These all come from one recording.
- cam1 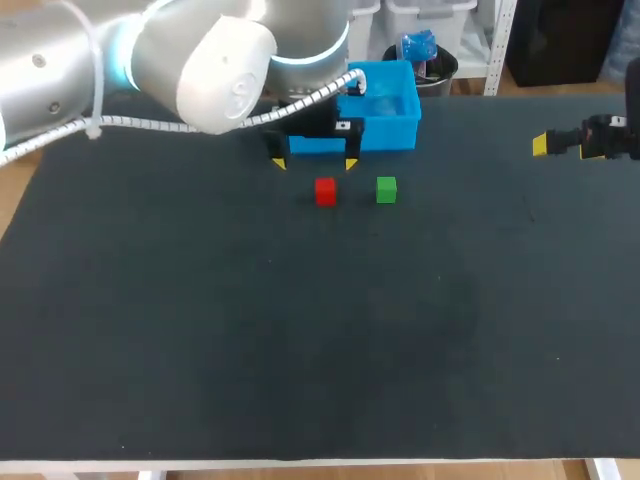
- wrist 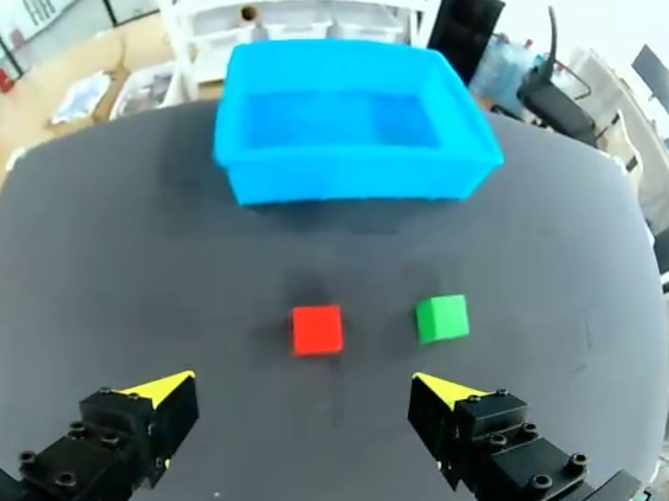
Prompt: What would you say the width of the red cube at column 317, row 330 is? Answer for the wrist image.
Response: 3.3 cm

